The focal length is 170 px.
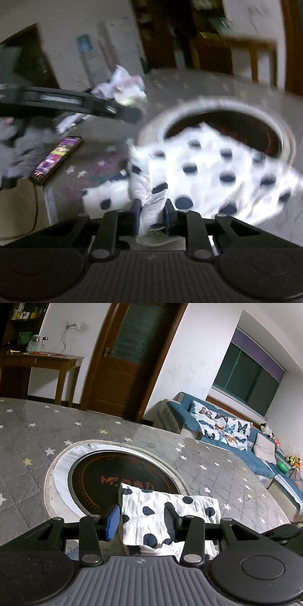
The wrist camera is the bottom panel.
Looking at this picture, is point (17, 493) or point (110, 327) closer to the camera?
point (17, 493)

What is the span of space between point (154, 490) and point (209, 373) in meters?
2.314

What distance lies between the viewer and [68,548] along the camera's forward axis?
0.587 feet

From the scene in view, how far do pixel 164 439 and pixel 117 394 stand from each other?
78.60 inches

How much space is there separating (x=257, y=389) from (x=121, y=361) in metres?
2.819

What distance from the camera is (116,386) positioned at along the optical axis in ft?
7.477

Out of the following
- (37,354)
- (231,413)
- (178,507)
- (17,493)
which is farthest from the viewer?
(231,413)

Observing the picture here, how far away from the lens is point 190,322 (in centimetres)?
172.6

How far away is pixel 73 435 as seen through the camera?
1.353 feet

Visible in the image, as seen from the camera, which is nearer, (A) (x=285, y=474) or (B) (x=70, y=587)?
(B) (x=70, y=587)

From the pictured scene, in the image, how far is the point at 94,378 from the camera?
2143 millimetres

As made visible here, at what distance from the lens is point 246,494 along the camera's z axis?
491mm

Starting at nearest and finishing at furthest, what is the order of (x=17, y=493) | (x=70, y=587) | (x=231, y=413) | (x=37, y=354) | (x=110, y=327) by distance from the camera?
(x=70, y=587)
(x=17, y=493)
(x=37, y=354)
(x=110, y=327)
(x=231, y=413)

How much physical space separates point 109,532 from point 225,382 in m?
3.514

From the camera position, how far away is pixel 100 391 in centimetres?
226.1

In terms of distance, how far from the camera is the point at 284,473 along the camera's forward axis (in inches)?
93.03

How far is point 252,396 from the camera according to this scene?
3103 mm

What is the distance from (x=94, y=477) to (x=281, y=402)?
414.3 cm

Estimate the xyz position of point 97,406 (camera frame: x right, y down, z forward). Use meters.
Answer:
(-0.769, -0.708, 2.374)

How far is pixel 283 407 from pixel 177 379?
8.571 feet

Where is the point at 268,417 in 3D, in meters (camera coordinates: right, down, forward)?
(2.689, -0.882, 3.253)

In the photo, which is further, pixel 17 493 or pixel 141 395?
pixel 141 395

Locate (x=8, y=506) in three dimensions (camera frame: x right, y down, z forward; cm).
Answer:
(-21.1, 7.3, 18.0)
